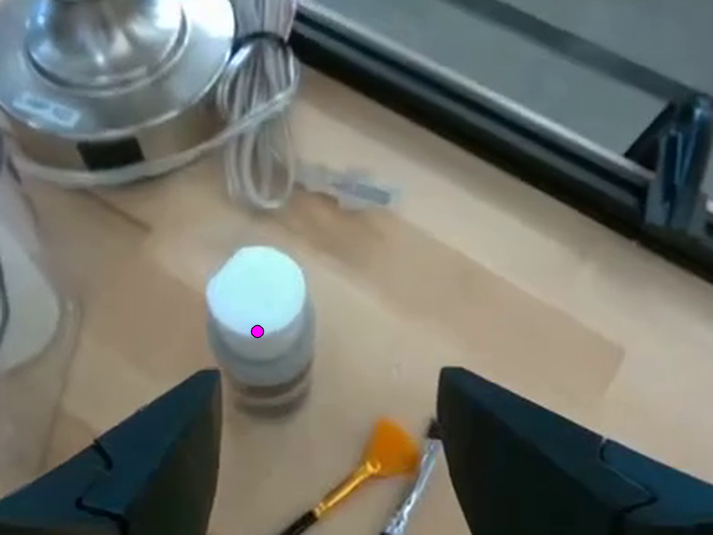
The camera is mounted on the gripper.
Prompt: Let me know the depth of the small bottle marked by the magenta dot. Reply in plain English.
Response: The small bottle marked by the magenta dot sits about 15.3 centimeters away.

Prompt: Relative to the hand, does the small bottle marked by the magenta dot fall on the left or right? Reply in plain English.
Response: Easy: left.

